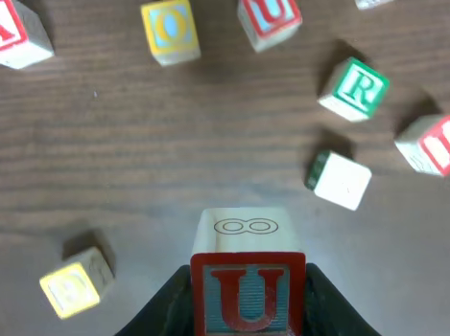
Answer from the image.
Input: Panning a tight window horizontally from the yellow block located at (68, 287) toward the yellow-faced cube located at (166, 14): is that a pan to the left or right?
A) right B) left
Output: A
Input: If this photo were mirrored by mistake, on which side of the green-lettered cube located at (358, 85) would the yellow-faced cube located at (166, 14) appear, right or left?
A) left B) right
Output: B
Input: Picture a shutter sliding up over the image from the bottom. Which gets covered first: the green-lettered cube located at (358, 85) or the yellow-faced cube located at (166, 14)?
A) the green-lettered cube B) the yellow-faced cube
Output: A
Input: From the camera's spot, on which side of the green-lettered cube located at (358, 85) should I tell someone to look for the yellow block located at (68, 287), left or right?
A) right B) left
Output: B
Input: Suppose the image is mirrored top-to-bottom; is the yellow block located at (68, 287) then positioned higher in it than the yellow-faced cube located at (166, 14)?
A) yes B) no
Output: A
